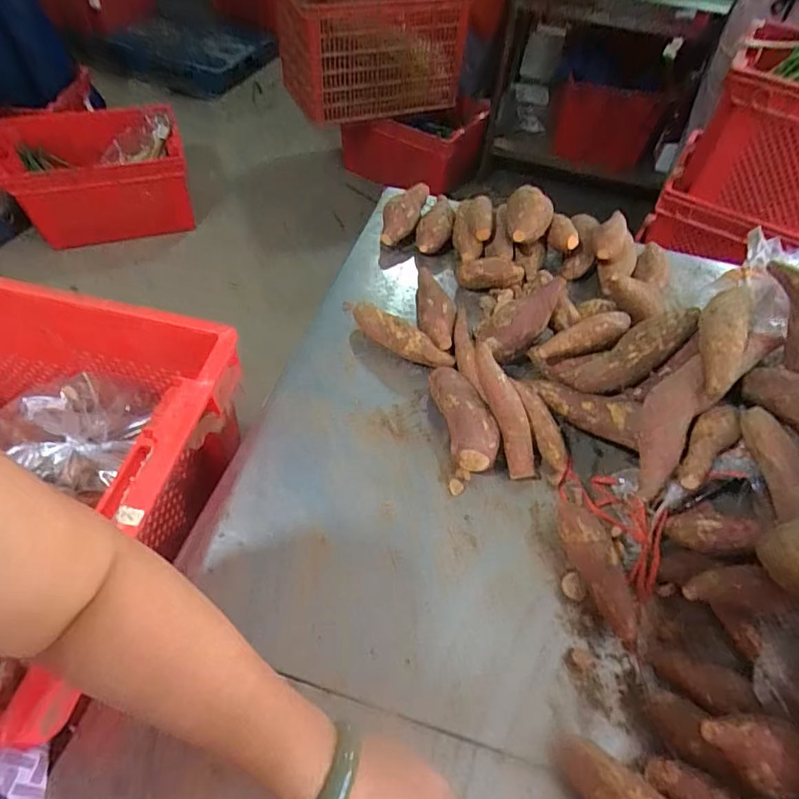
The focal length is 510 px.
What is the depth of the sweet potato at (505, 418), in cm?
59.3
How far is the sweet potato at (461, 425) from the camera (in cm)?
61.0
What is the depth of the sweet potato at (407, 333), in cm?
67.9
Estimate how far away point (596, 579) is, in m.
0.50
